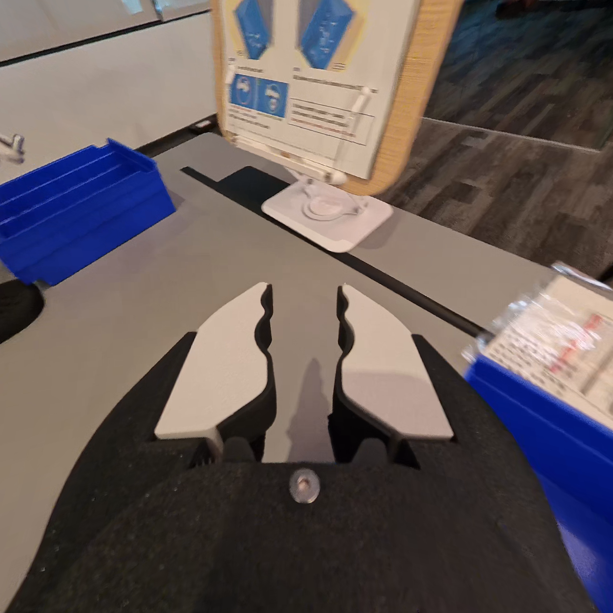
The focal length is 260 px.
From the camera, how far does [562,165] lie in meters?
1.72

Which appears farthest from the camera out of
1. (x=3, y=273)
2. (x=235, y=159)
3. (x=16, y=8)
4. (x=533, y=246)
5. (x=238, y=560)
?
(x=16, y=8)

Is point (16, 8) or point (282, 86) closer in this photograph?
point (282, 86)

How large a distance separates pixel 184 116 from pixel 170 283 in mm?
3055

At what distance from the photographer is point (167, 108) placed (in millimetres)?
2477

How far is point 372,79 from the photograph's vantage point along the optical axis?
264 mm

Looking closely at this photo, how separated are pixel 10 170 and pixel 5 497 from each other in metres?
2.83

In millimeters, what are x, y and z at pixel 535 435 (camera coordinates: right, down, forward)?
(198, 112, 222)

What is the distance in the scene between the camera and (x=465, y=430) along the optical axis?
0.06 meters

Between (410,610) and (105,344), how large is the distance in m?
0.47

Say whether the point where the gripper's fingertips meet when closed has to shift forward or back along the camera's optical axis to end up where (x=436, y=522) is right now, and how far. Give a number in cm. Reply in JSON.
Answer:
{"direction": "back", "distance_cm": 9.9}

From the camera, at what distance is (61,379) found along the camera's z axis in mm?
355

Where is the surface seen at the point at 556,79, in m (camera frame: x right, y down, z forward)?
(2.481, -2.253, 2.554)

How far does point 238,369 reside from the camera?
78mm

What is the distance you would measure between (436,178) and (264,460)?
80.95 inches

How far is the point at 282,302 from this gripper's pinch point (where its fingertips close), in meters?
0.25

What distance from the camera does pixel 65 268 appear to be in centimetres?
46.0

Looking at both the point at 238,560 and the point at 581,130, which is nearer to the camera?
the point at 238,560

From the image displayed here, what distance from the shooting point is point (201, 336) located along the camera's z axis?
0.09 meters

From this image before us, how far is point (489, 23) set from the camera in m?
3.99

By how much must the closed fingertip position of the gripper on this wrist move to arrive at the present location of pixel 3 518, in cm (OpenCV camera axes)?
(-31.5, 23.1, 12.5)

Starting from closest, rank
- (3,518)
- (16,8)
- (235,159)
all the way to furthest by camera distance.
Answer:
(3,518) < (235,159) < (16,8)

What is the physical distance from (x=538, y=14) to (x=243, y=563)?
6981 mm

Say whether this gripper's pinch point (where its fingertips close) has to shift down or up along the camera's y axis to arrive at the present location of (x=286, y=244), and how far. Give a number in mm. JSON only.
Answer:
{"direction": "up", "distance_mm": 103}

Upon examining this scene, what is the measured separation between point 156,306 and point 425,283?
423 mm

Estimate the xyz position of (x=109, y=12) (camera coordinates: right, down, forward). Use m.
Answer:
(-1.514, -2.255, 1.975)

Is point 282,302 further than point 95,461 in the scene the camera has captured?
Yes
